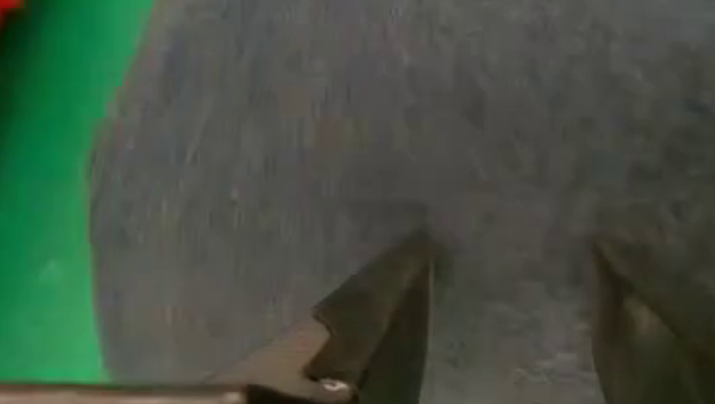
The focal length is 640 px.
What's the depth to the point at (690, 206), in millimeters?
Its depth is about 101 mm.
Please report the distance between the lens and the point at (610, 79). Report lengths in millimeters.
It's about 109 mm away.
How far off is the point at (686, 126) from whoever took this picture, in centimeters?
Looks like 10.4 cm.
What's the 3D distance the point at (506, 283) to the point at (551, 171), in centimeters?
They're about 2.1 cm apart.
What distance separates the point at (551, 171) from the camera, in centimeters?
Its depth is about 11.1 cm.
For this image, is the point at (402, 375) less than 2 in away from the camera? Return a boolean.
False
